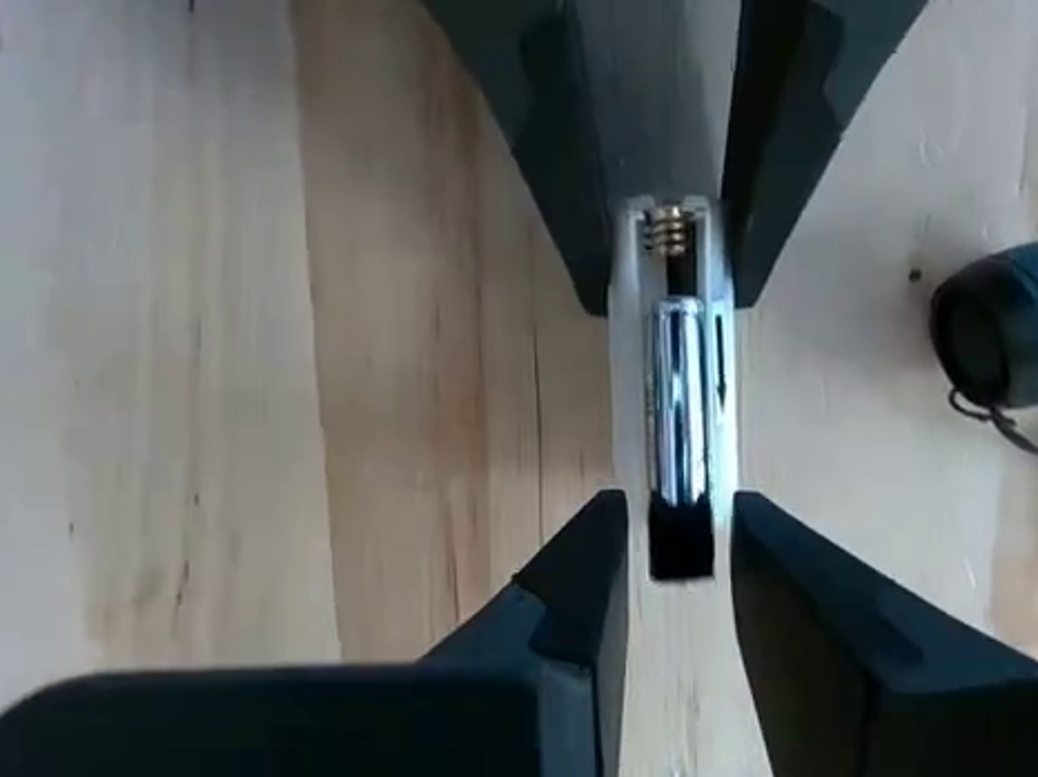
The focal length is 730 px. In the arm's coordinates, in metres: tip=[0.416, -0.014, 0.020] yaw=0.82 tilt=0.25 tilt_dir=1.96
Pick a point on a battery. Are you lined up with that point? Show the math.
Battery: pixel (687, 424)
Where the gripper would land: (690, 519)
Error right in the image: about -0.001 m
Error up in the image: about 0.014 m
Image right, in the arm's axes = (cos(yaw), sin(yaw)) = (cos(0.82), sin(0.82)) = (0.682, 0.731)
Image up, in the arm's axes = (-sin(yaw), cos(yaw)) = (-0.731, 0.682)
Move = error right * image right + error up * image up = -0.001 * (0.682, 0.731) + 0.014 * (-0.731, 0.682) = (-0.011, 0.009) m
Goal = tip + move = (0.416, -0.014) + (-0.011, 0.009) = (0.405, -0.005) m
Length of the move = sqrt((-0.011)^2 + 0.009^2) = 0.014 m
Lined up (within 0.02 m)? 0.014 < 0.02, so yes
